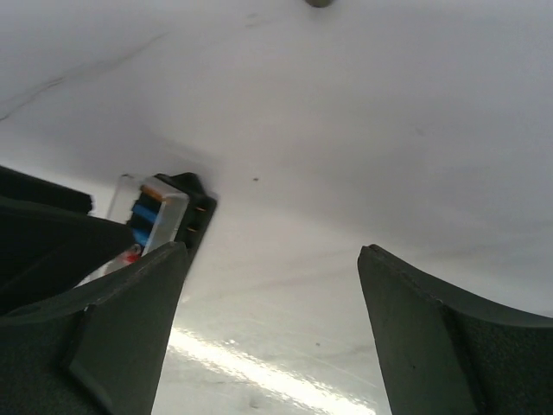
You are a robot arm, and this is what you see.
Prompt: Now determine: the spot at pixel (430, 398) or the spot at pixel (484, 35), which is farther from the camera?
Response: It's the spot at pixel (484, 35).

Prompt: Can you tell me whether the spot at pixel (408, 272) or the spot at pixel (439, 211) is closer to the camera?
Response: The spot at pixel (408, 272), by the look of it.

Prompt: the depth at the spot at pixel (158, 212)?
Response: I'd say 8.4 inches.

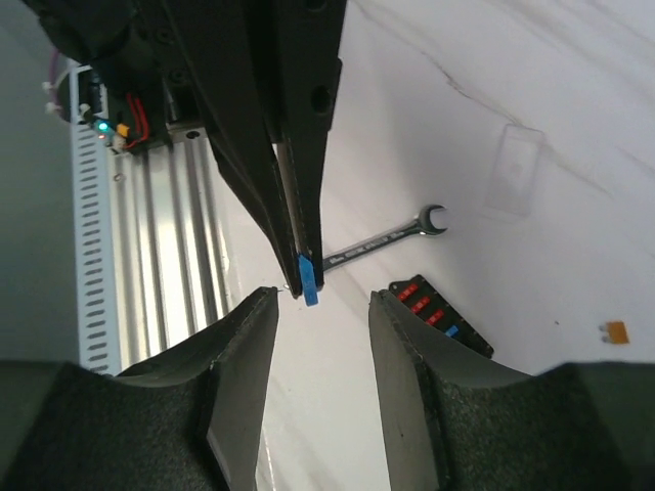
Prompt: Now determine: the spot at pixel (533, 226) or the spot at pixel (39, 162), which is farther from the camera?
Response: It's the spot at pixel (39, 162).

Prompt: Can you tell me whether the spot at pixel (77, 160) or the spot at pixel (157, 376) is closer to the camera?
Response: The spot at pixel (157, 376), by the look of it.

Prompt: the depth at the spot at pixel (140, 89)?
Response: I'd say 17.8 inches.

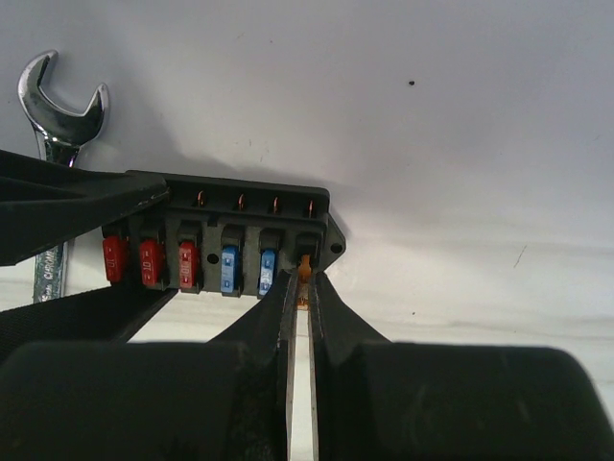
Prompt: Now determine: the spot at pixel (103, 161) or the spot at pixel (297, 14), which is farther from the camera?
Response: It's the spot at pixel (103, 161).

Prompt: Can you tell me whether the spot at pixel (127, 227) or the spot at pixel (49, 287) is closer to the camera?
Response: The spot at pixel (127, 227), by the look of it.

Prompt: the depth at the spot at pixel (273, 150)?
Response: I'd say 6.5 inches.

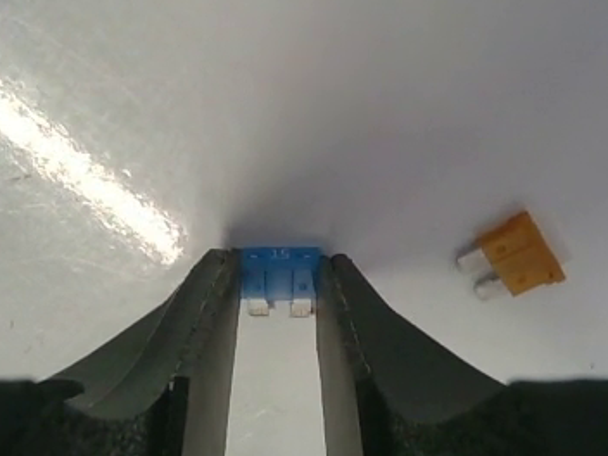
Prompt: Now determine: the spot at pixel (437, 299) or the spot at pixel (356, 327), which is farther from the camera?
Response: It's the spot at pixel (437, 299).

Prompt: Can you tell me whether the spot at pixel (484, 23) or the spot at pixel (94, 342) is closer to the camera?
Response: The spot at pixel (484, 23), by the look of it.

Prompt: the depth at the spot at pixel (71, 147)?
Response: I'd say 5.4 inches.

